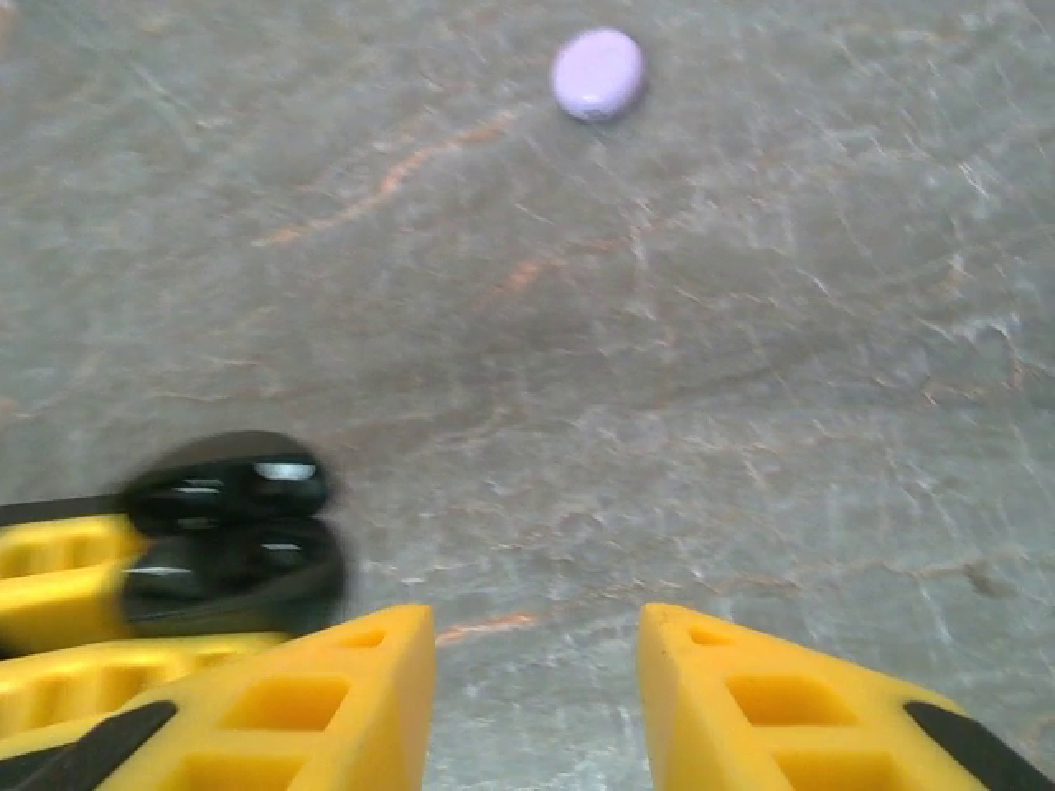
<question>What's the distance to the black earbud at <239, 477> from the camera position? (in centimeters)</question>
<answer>Approx. 14.1 centimeters</answer>
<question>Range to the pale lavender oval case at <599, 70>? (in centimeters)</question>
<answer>Approx. 33.4 centimeters</answer>
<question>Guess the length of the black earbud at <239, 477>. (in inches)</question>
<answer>Approx. 1.7 inches</answer>
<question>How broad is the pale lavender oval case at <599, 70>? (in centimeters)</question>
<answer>Approx. 4.9 centimeters</answer>
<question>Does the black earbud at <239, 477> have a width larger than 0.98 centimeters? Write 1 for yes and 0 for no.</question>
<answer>1</answer>
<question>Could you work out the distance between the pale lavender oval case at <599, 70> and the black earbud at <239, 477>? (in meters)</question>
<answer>Approx. 0.285 meters</answer>
